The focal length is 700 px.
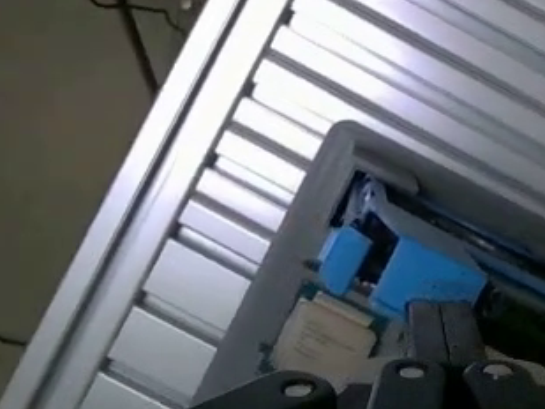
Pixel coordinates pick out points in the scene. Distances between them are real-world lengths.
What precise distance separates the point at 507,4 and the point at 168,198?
0.19 meters

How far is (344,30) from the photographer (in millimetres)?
333

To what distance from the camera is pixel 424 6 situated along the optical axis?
32.6 cm

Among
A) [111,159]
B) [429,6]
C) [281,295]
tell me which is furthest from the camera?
[111,159]

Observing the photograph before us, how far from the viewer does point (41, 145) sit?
1.26 m

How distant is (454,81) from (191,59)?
0.13 m

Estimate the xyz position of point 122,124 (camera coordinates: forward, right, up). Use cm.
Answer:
(123.2, -25.2, 13.9)

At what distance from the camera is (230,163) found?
35.3cm

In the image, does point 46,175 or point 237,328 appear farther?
point 46,175

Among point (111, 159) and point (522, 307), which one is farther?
point (111, 159)

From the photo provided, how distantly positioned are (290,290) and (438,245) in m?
0.15

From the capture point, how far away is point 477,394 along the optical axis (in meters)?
0.10

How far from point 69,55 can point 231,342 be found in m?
0.98

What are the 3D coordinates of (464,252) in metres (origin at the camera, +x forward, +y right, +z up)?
(0.205, 0.058, -0.015)

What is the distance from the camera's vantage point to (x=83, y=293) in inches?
14.72

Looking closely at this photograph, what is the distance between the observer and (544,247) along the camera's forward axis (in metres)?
0.32

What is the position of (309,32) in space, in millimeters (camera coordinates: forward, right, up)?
(338, 18, 85)

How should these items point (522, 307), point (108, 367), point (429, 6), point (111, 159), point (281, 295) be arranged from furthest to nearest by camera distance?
1. point (111, 159)
2. point (108, 367)
3. point (281, 295)
4. point (429, 6)
5. point (522, 307)

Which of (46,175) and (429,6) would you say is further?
(46,175)

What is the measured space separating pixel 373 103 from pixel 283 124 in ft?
0.15

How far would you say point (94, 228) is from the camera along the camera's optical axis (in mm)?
368

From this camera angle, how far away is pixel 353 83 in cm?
33.6

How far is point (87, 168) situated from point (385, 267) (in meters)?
1.12
